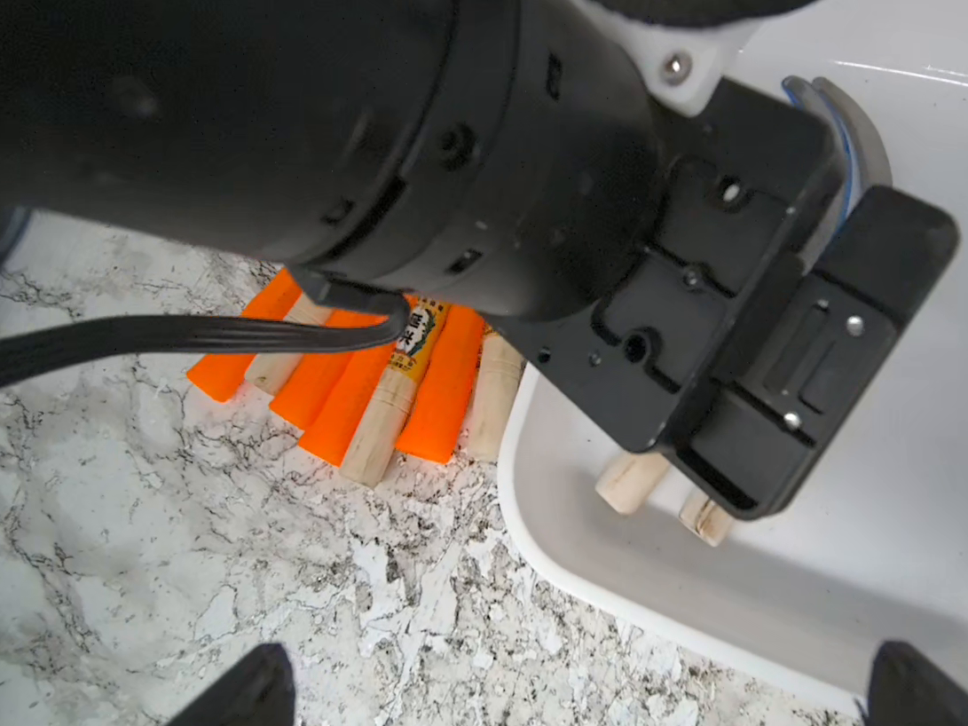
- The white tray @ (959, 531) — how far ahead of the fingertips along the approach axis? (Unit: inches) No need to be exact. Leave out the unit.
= 6
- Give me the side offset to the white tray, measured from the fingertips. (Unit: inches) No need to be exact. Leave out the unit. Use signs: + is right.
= 8
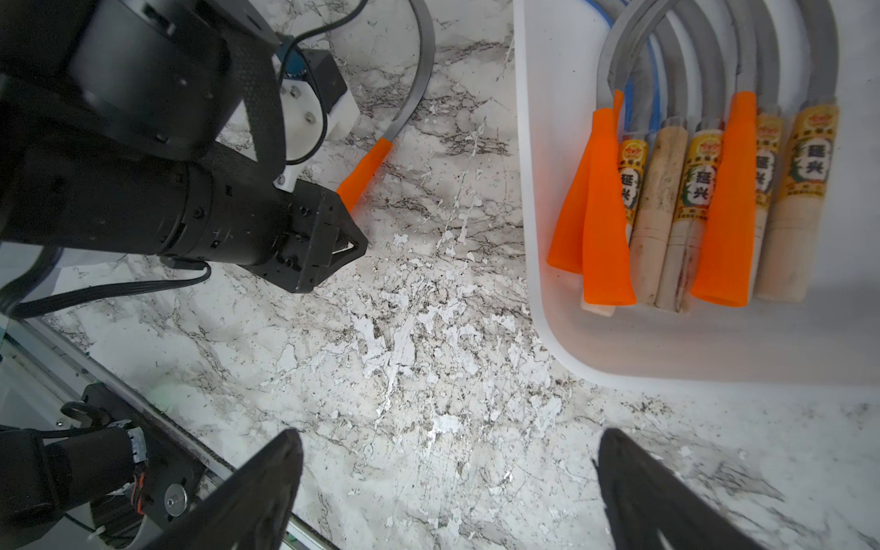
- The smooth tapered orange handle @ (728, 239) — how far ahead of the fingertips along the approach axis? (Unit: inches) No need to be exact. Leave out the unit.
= 5
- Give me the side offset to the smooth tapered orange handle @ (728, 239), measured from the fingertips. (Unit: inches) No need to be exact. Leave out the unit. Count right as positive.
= 7
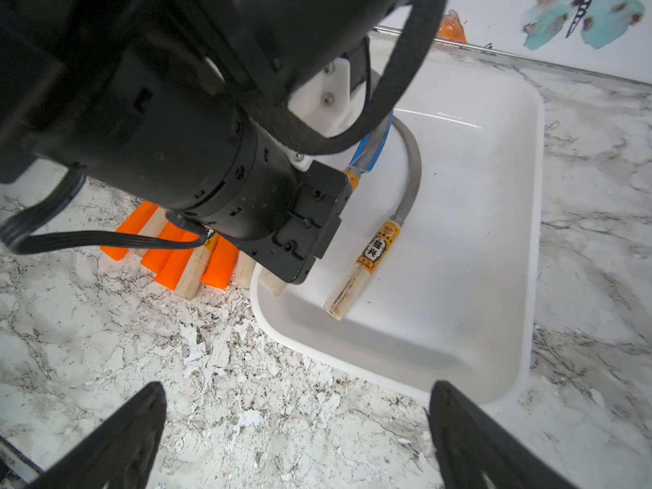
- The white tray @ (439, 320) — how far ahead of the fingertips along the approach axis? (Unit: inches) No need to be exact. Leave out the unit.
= 7
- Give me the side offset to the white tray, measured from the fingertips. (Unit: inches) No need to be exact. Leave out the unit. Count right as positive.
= 6
